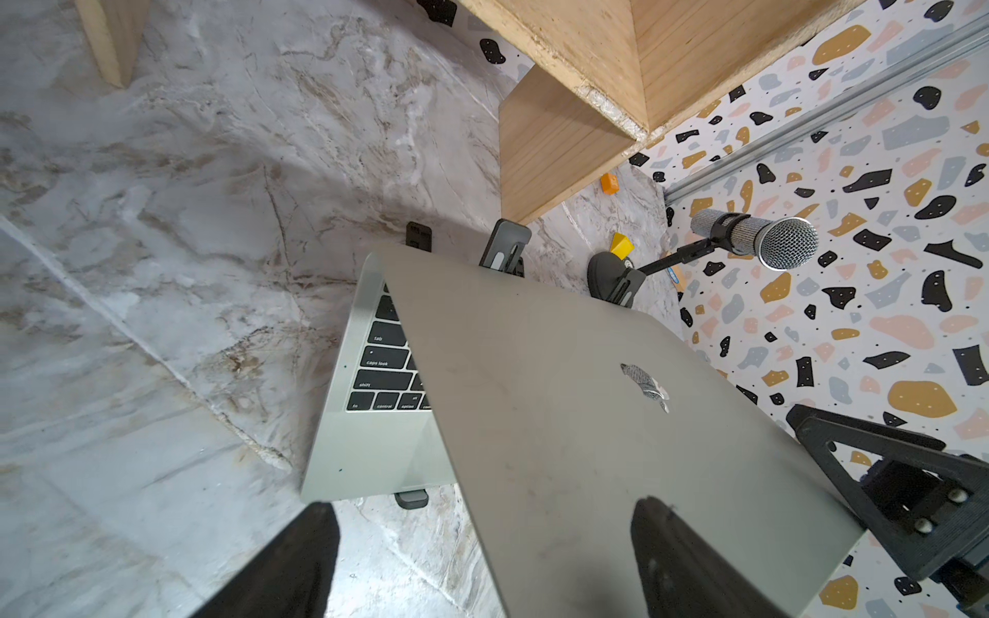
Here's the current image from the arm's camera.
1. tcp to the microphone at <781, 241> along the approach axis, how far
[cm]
About 28.6 cm
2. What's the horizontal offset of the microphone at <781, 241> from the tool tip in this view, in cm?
29.7 cm right
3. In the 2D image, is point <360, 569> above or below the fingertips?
Below
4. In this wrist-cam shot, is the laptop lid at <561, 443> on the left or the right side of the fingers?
Right
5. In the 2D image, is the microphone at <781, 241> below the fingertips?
No
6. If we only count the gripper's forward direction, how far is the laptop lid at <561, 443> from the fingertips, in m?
About 0.038 m
